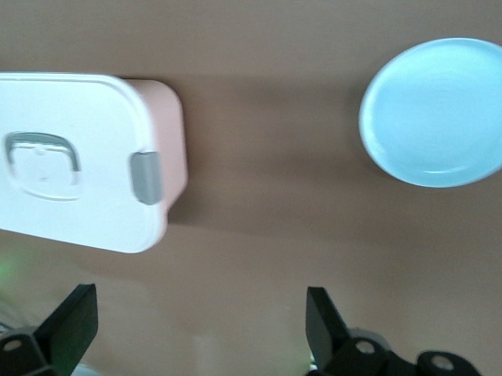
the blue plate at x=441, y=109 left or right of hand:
Right.
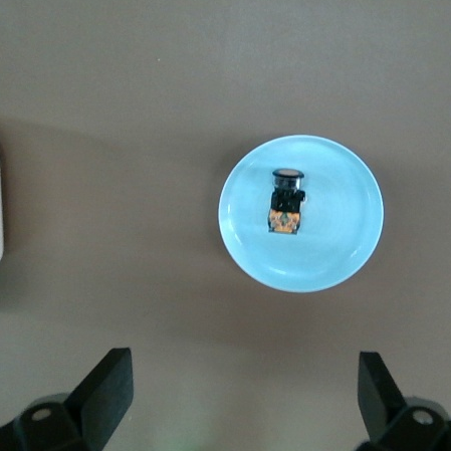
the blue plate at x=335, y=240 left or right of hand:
Right.
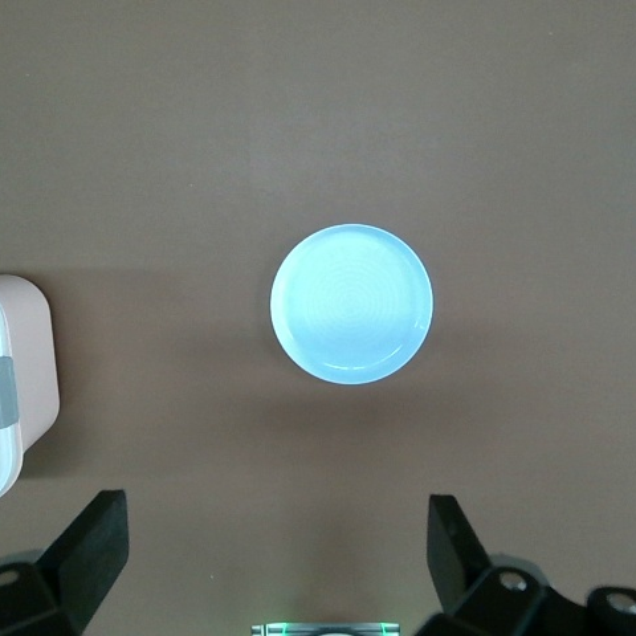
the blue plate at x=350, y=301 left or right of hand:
Right.
